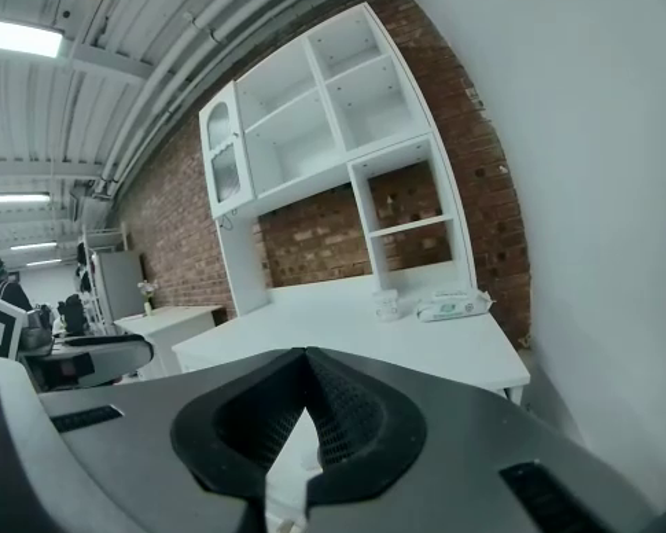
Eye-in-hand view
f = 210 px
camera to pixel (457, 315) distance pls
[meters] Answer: Looks like 0.466 meters.
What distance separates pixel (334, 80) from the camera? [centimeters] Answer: Depth: 57.2 centimeters.
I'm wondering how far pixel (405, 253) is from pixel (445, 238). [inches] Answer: It comes to 7.1 inches.
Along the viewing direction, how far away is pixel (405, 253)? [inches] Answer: Somewhere near 35.3 inches.
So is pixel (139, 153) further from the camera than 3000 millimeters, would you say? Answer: No
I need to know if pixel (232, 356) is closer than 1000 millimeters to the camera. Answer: Yes
